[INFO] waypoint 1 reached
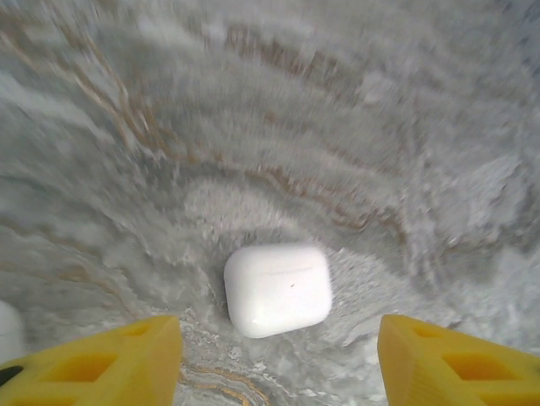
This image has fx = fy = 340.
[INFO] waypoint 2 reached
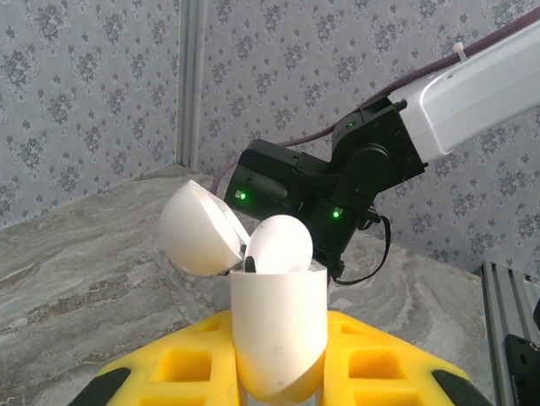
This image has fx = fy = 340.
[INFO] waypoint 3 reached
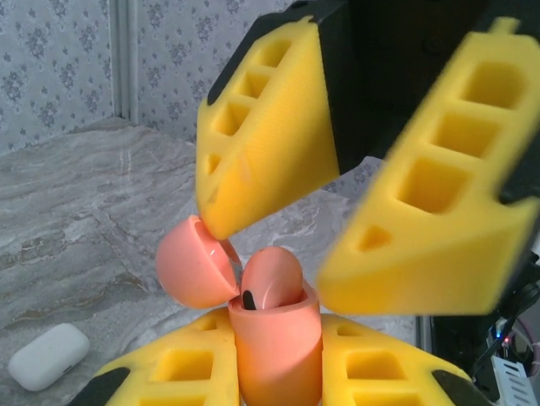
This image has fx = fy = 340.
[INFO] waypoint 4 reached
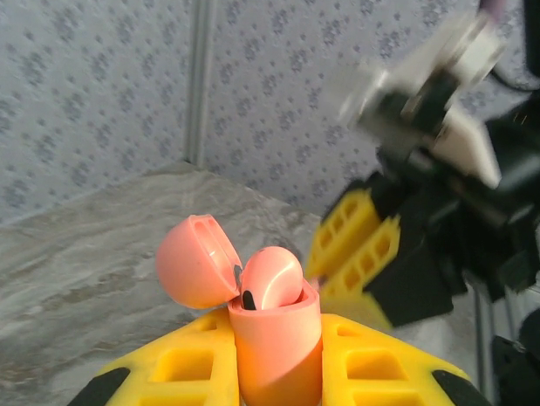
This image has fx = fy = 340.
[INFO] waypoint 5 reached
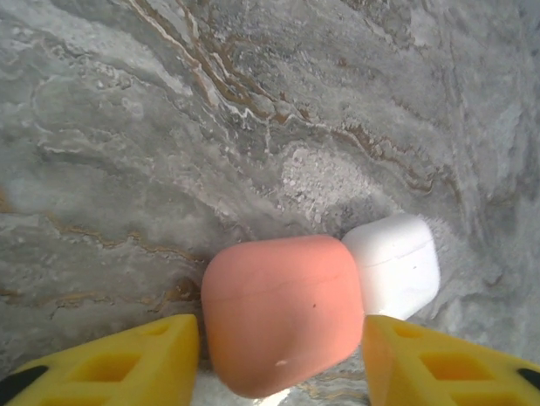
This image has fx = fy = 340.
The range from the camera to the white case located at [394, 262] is 14 centimeters.
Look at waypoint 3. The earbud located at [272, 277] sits 8 centimeters from the camera.
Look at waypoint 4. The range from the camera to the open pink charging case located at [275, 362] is 7 centimeters.
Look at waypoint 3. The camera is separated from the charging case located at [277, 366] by 7 centimeters.
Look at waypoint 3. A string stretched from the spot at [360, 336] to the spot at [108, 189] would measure 57 centimeters.
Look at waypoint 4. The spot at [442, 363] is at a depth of 6 centimeters.
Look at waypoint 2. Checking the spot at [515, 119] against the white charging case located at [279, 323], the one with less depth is the white charging case located at [279, 323].
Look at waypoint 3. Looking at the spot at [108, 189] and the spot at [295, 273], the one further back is the spot at [108, 189].
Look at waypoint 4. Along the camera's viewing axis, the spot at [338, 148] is 75 centimeters out.
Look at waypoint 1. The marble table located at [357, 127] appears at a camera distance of 26 centimeters.
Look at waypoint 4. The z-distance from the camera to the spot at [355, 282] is 18 centimeters.
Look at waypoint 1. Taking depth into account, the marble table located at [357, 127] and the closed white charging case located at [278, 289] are 15 centimeters apart.
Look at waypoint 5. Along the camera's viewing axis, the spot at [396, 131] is 20 centimeters out.
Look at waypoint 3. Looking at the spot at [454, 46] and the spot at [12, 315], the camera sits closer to the spot at [454, 46].
